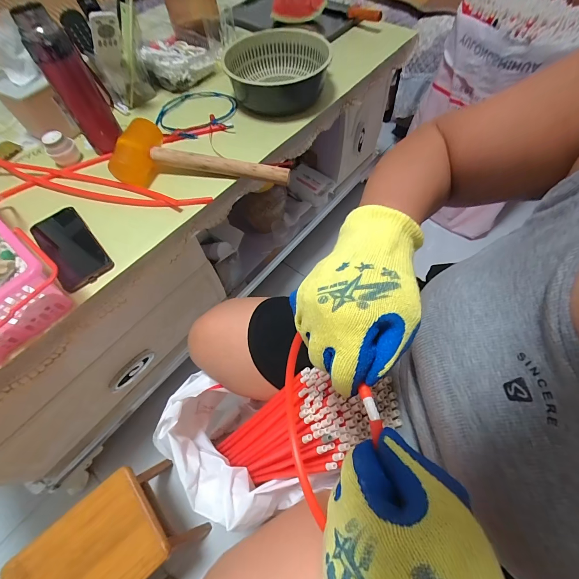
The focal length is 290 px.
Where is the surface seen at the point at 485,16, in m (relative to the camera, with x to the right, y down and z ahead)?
(0.520, -0.723, 0.780)

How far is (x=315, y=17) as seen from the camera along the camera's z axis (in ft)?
2.636

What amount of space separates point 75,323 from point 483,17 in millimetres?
1190

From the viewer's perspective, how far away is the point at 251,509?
0.425 m

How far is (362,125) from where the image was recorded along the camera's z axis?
2.867ft

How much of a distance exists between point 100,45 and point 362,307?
29.15 inches

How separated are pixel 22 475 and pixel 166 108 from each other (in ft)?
2.642

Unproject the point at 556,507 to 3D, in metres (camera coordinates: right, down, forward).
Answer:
(0.162, 0.132, 0.178)

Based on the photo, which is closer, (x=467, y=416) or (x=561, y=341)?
(x=561, y=341)

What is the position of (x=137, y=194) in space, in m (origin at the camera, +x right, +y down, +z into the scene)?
(-0.274, -0.171, 0.531)

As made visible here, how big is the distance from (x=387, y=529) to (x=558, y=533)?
11.7 centimetres

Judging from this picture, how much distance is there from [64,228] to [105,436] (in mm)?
505

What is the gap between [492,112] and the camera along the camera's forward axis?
10.86 inches

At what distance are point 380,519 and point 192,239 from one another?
53.9 cm

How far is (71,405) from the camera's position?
0.605 m

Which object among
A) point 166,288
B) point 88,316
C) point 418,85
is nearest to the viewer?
point 88,316

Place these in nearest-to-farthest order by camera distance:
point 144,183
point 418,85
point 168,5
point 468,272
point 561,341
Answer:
1. point 561,341
2. point 468,272
3. point 144,183
4. point 168,5
5. point 418,85

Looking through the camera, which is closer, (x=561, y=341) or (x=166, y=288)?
(x=561, y=341)

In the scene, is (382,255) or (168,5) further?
(168,5)

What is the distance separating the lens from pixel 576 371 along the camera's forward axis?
179 mm

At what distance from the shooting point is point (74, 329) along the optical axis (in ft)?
1.478

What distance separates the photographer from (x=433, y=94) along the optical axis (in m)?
0.963

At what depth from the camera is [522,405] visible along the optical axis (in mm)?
205
